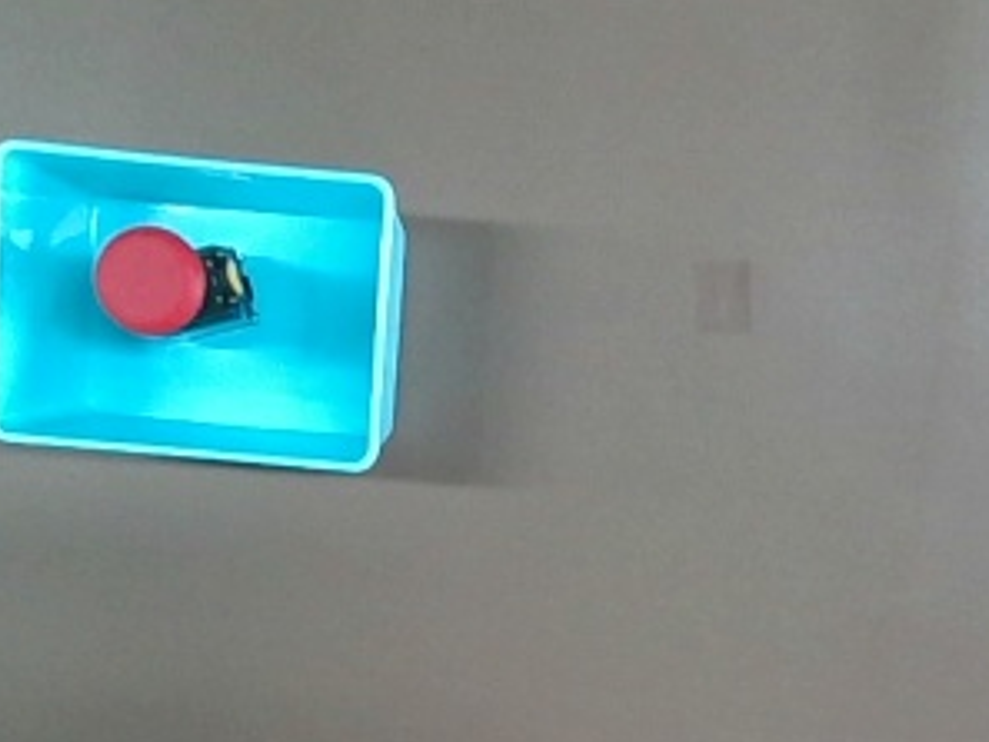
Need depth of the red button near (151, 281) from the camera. 18.1 inches or so.
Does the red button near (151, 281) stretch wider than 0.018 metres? yes
